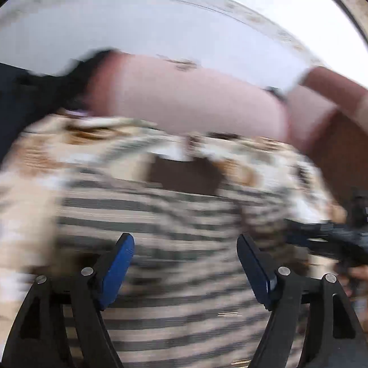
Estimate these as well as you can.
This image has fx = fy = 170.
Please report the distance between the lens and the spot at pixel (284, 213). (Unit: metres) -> 0.363 metres
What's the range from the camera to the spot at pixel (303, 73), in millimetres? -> 670 millimetres
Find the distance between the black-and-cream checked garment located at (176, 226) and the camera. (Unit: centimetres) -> 24.9 centimetres
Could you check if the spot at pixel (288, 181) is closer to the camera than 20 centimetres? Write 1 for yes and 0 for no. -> 0
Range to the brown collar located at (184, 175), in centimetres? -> 34.2 centimetres
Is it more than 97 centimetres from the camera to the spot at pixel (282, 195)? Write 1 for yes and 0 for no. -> 0
